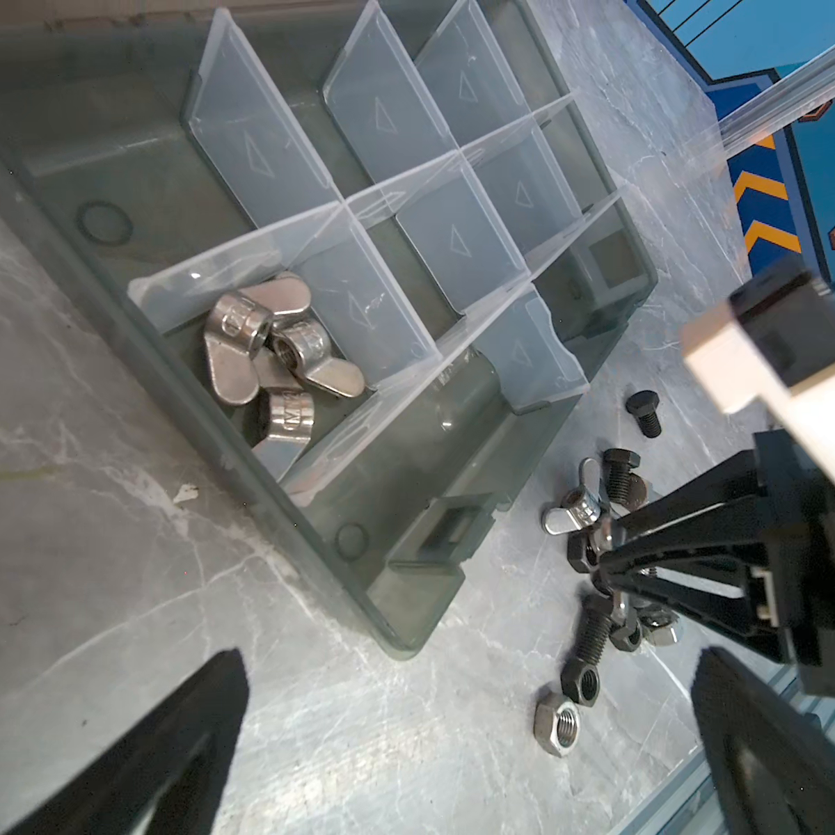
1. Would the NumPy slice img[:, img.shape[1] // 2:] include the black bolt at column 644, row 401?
Yes
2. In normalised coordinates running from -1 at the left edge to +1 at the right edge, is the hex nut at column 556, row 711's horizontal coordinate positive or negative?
Positive
